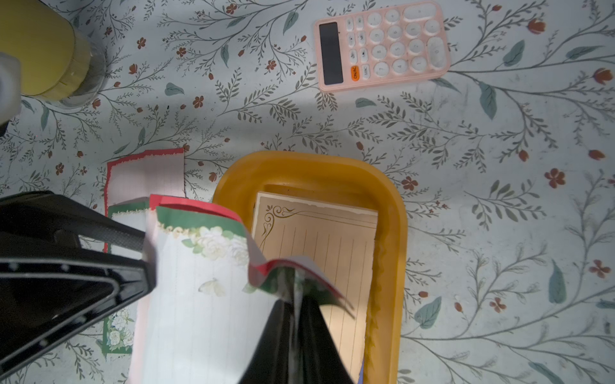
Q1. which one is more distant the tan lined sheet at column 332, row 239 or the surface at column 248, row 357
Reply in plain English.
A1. Probably the tan lined sheet at column 332, row 239.

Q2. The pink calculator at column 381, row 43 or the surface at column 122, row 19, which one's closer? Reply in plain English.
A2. Pretty sure it's the pink calculator at column 381, row 43.

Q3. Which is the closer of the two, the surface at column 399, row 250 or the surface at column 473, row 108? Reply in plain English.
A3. Pretty sure it's the surface at column 399, row 250.

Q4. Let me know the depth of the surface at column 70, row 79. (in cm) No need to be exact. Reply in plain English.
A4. 28 cm.

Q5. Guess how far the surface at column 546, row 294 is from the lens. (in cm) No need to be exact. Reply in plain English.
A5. About 20 cm.

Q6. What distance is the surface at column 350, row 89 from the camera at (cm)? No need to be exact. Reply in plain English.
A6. The depth is 25 cm.

